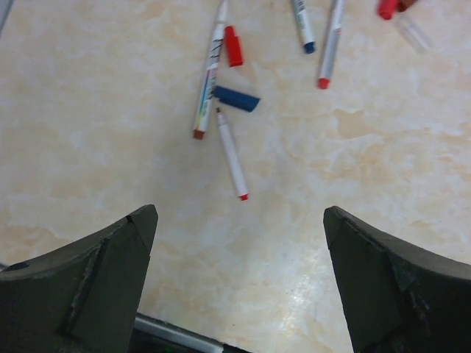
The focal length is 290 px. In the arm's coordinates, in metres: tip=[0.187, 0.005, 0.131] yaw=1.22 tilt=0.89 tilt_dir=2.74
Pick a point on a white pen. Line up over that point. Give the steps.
White pen: pixel (224, 130)
Where the gripper would land: (234, 199)
Error right in the picture: about -0.008 m
Error up in the picture: about 0.063 m
Picture right, in the arm's axes = (cos(yaw), sin(yaw)) = (cos(1.22), sin(1.22)) = (0.344, 0.939)
Picture up, in the arm's axes = (-sin(yaw), cos(yaw)) = (-0.939, 0.344)
Move = error right * picture right + error up * picture up = -0.008 * (0.344, 0.939) + 0.063 * (-0.939, 0.344) = (-0.062, 0.014) m
Target = tip + move = (0.187, 0.005) + (-0.062, 0.014) = (0.125, 0.019) m
Length of the move = sqrt((-0.062)^2 + 0.014^2) = 0.064 m
Already lined up (within 0.02 m)? 0.064 >= 0.02, so no
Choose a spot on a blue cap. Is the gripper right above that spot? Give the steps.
Blue cap: pixel (229, 97)
Where the gripper would land: (234, 199)
Error right in the picture: about -0.004 m
Error up in the picture: about 0.091 m
Picture right, in the arm's axes = (cos(yaw), sin(yaw)) = (cos(1.22), sin(1.22)) = (0.344, 0.939)
Picture up, in the arm's axes = (-sin(yaw), cos(yaw)) = (-0.939, 0.344)
Move = error right * picture right + error up * picture up = -0.004 * (0.344, 0.939) + 0.091 * (-0.939, 0.344) = (-0.087, 0.028) m
Target = tip + move = (0.187, 0.005) + (-0.087, 0.028) = (0.100, 0.033) m
Length of the move = sqrt((-0.087)^2 + 0.028^2) = 0.091 m
Lined up (within 0.02 m)? 0.091 >= 0.02, so no
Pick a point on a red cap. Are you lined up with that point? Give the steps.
Red cap: pixel (232, 43)
Where the gripper would land: (234, 199)
Error right in the picture: about -0.002 m
Error up in the picture: about 0.139 m
Picture right, in the arm's axes = (cos(yaw), sin(yaw)) = (cos(1.22), sin(1.22)) = (0.344, 0.939)
Picture up, in the arm's axes = (-sin(yaw), cos(yaw)) = (-0.939, 0.344)
Move = error right * picture right + error up * picture up = -0.002 * (0.344, 0.939) + 0.139 * (-0.939, 0.344) = (-0.131, 0.046) m
Target = tip + move = (0.187, 0.005) + (-0.131, 0.046) = (0.056, 0.051) m
Length of the move = sqrt((-0.131)^2 + 0.046^2) = 0.139 m
Lined up (within 0.02 m)? 0.139 >= 0.02, so no
